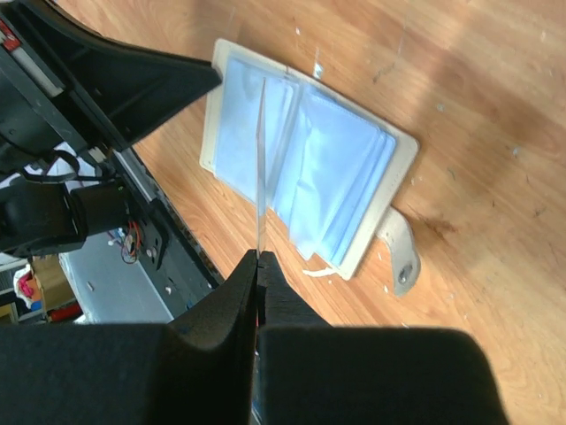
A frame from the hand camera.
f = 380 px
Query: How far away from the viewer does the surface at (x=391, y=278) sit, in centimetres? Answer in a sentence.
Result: The surface at (x=391, y=278) lies at roughly 23.1 centimetres from the camera.
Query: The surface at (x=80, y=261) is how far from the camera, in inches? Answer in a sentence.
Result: The estimated depth of the surface at (x=80, y=261) from the camera is 31.5 inches.
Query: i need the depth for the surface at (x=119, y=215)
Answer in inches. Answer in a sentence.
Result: In camera coordinates, the surface at (x=119, y=215) has a depth of 18.8 inches.
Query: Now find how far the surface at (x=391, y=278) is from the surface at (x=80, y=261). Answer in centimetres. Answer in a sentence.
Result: Going straight from the surface at (x=80, y=261) to the surface at (x=391, y=278) covers 75.8 centimetres.
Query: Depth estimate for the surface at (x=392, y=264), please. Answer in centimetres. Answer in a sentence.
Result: From the viewpoint of this photo, the surface at (x=392, y=264) is 21.2 centimetres away.
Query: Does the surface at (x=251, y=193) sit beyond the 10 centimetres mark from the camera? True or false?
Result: true
